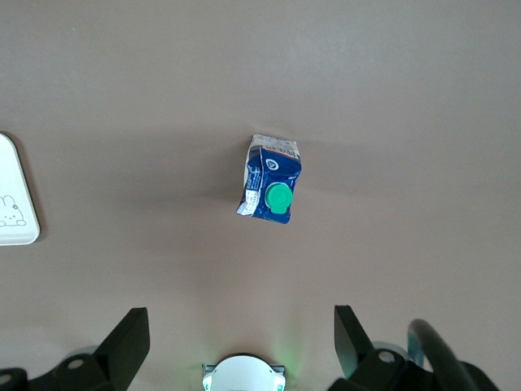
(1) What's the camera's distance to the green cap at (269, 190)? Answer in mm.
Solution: ~370 millimetres.
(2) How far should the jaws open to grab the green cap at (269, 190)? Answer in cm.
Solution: ~3.2 centimetres.
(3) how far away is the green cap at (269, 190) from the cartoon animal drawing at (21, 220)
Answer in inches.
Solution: ~21.0 inches.
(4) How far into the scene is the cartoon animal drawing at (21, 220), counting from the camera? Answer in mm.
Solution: ~605 millimetres.
